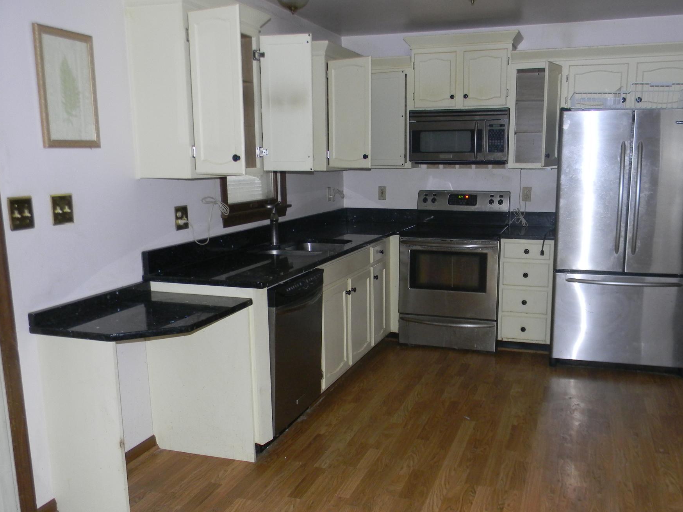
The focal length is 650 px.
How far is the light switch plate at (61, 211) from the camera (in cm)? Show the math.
Endpoints: (62, 194), (62, 224)
Actual size ≈ 12.6 cm
Size in the image = 224 - 194 = 30 px
Distance = focal length × actual size / size in the image = 650 × 12.6 / 30 = 273.0 cm
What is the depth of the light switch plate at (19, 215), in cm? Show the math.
Endpoints: (20, 196), (20, 230)
Actual size ≈ 13.0 cm
Size in the image = 230 - 196 = 34 px
Distance = focal length × actual size / size in the image = 650 × 13.0 / 34 = 248.5 cm
